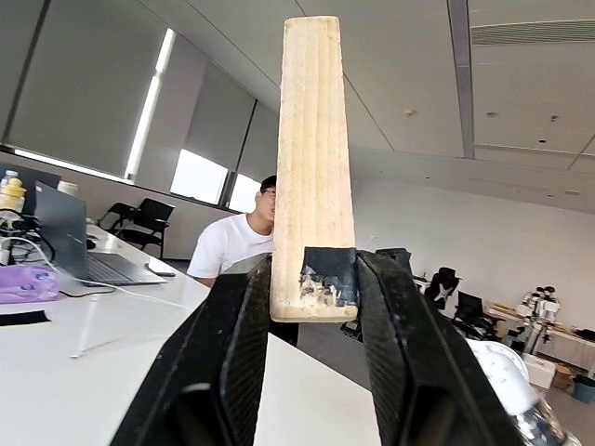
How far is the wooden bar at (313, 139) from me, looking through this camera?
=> 11.5cm
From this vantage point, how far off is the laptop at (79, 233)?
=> 75.4cm
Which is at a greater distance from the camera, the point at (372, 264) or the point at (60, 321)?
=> the point at (60, 321)
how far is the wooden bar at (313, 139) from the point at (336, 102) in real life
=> 2.1cm
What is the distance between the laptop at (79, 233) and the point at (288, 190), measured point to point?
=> 88.2cm
